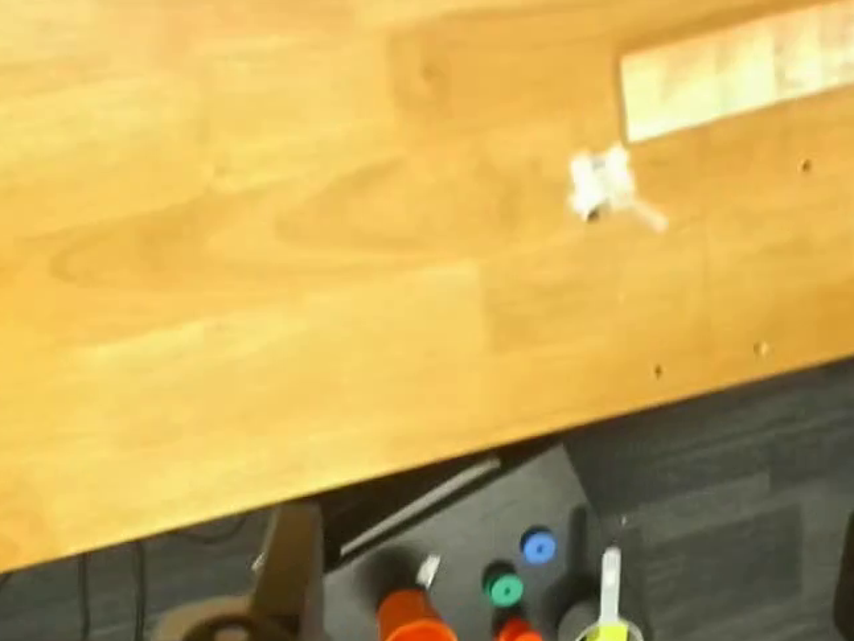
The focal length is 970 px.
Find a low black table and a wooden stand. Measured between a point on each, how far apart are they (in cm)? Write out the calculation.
Low black table: at (472, 530), depth ≈ 101.4 cm
Wooden stand: at (779, 64), depth ≈ 64.5 cm
Gap in the image plane ≈ 38.9 cm
Depth gap = 101.4 − 64.5 = 36.9 cm
Distance = √(gap in the image plane² + depth gap²) = √(38.9² + 36.9²) = 53.6 cm
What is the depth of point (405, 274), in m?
0.654
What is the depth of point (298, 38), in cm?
58.4
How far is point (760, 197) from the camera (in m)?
0.682
